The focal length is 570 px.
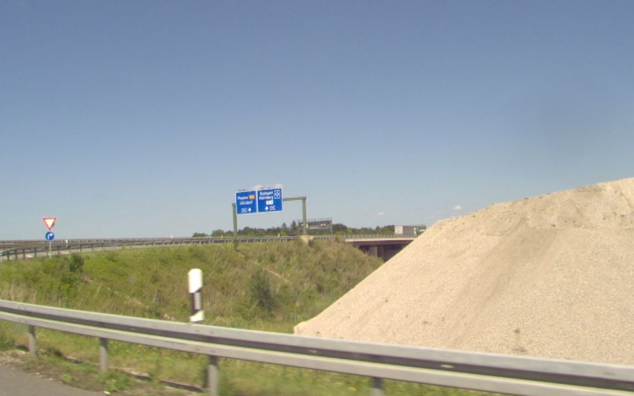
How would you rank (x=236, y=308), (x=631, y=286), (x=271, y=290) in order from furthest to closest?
1. (x=271, y=290)
2. (x=236, y=308)
3. (x=631, y=286)

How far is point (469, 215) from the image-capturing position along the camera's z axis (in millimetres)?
37344

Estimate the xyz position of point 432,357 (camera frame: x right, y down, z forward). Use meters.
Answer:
(5.29, 7.04, 25.83)

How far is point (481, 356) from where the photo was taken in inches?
957

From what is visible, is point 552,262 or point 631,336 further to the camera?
point 552,262

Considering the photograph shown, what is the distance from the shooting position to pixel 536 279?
88.6 feet

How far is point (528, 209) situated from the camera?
3299 centimetres

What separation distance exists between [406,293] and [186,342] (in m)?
27.3

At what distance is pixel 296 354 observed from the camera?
3146cm

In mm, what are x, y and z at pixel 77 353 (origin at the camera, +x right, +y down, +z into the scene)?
(-3797, 2368, 8879)

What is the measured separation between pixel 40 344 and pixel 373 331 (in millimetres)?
23175

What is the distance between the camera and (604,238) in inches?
1096

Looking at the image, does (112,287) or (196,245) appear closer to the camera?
(112,287)

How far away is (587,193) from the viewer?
32.0 meters

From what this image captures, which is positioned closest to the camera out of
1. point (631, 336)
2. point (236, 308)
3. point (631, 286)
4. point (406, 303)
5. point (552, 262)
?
point (631, 336)

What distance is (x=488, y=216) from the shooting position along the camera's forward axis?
35055 mm

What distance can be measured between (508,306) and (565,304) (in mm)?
2474

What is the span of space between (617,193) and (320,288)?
47.0 metres

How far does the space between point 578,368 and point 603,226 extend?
975 centimetres

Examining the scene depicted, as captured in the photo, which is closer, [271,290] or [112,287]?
[112,287]

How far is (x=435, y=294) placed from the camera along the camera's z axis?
30.4 metres

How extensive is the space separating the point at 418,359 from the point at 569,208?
12.2 metres

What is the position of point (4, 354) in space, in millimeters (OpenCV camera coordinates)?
(-4779, 2301, 8523)
